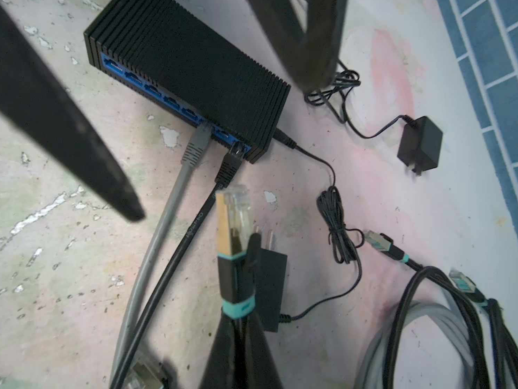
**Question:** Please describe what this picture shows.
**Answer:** A gripper holds a network cable's connector above a worn, pale surface with a black ribbed network switch, power adapters and coiled cables on it.

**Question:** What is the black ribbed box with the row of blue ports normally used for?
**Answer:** Connecting networked devices together

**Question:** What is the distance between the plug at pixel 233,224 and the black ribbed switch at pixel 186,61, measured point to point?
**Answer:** 14 centimeters

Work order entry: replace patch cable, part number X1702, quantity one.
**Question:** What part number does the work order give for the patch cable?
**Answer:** X1702

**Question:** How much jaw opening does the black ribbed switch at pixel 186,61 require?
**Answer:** 7 centimeters

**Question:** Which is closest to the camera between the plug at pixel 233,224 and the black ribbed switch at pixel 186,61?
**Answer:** the plug

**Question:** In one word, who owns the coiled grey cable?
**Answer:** Unknown

